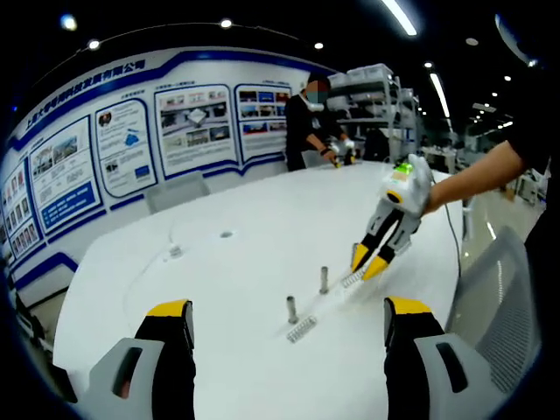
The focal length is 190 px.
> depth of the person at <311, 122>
140cm
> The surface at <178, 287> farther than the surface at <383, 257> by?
10cm
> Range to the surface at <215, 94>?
181cm
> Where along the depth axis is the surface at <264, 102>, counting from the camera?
225cm
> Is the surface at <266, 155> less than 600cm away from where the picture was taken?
yep
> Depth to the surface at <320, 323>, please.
25cm
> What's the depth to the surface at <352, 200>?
72cm
